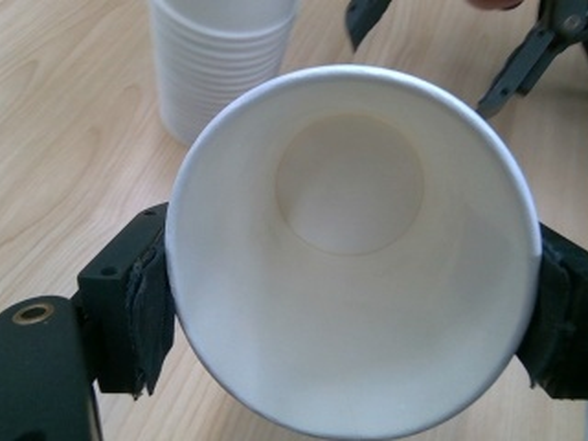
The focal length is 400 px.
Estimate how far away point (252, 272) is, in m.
0.105
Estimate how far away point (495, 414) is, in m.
0.230
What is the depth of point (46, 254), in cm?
21.5
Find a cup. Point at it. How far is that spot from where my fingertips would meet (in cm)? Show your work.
Where the fingertips would meet: pixel (320, 247), depth ≈ 11.4 cm
Cup: pixel (353, 237), depth ≈ 14.3 cm
Ahead = object depth − fingertip depth = 14.3 − 11.4 = 2.9 cm
Right of the fingertips ≈ 1.4 cm
Down from the fingertips ≈ -0.1 cm
Distance = √(ahead² + right² + down²) = √(2.9² + 1.4² + (-0.1)²) = 3.2 cm
